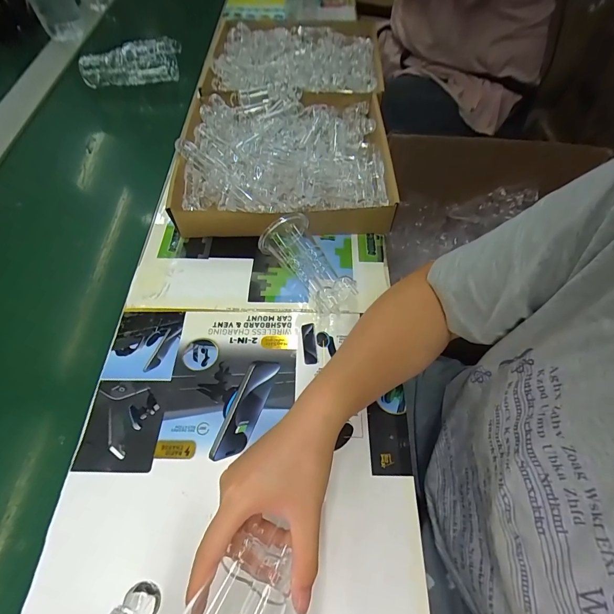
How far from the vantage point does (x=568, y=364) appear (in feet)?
0.839

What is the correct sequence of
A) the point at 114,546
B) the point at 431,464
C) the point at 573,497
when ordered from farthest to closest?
the point at 431,464, the point at 114,546, the point at 573,497

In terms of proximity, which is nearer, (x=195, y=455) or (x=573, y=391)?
(x=573, y=391)

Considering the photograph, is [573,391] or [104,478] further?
[104,478]

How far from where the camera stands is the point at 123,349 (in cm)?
42.0

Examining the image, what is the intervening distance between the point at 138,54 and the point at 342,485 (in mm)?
865

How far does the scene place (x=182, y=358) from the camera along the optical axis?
41.3cm

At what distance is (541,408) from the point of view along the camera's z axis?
26.6 cm

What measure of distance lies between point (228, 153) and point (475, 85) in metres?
0.603

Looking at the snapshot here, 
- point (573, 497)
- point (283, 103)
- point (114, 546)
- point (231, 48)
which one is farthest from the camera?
point (231, 48)

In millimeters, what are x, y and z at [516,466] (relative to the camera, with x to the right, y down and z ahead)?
(161, 122, 273)

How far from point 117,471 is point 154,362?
11.5 cm

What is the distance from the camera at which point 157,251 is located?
494 mm

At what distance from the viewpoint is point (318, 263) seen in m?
0.442

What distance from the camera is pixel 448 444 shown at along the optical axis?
1.351 feet

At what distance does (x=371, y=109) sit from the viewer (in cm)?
59.2

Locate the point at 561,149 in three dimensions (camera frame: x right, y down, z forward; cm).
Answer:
(51.1, -31.6, 71.5)

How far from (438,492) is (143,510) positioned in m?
0.315

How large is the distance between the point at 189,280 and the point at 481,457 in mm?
385

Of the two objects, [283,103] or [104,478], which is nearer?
[104,478]

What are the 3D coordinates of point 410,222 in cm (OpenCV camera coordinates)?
(27.2, -22.2, 93.4)

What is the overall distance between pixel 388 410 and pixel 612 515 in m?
0.190

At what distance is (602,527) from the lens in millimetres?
222
